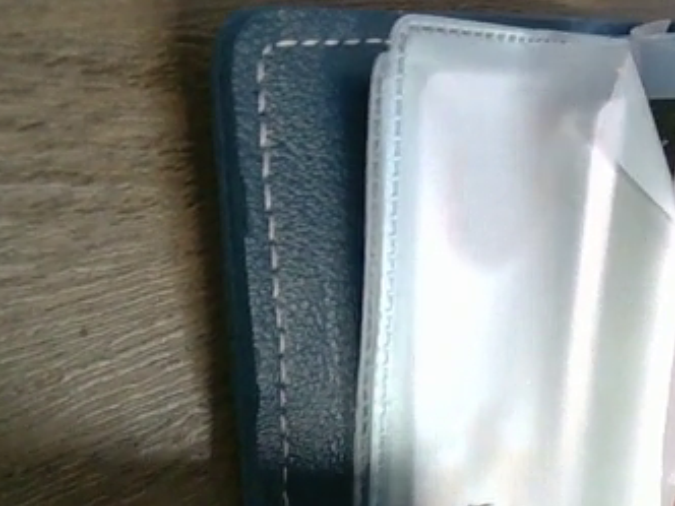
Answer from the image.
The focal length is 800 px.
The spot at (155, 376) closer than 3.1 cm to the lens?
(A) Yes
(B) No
B
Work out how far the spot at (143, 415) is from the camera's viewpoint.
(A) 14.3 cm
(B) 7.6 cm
B
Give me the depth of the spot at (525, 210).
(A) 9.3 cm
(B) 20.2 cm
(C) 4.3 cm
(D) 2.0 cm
A
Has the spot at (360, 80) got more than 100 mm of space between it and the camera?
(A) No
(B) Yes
A
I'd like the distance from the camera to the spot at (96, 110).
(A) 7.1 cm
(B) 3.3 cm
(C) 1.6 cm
A
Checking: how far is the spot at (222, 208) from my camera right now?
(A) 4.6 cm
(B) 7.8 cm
B
